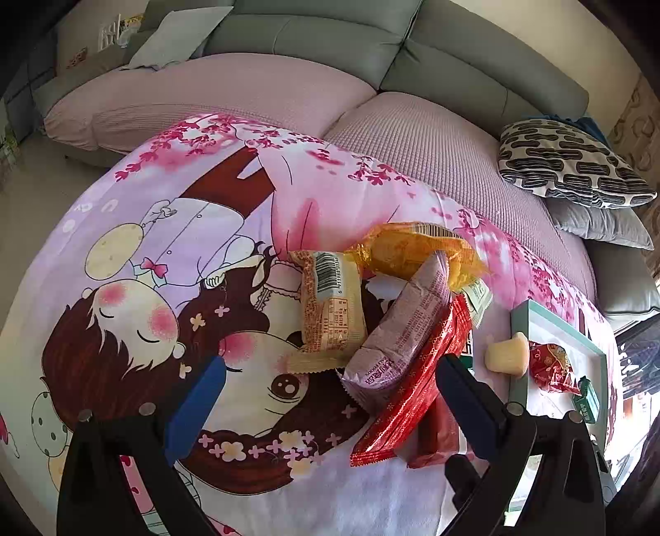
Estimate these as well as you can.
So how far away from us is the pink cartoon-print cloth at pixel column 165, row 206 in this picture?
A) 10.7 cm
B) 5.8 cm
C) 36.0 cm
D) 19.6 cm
D
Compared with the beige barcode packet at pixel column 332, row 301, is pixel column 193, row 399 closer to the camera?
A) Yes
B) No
A
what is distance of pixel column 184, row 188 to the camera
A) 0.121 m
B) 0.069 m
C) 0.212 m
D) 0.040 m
C
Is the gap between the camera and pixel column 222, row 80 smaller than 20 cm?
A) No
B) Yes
A
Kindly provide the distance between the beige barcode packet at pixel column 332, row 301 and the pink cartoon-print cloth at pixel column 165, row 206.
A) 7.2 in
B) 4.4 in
A
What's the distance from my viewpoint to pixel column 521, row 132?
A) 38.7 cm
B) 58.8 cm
A
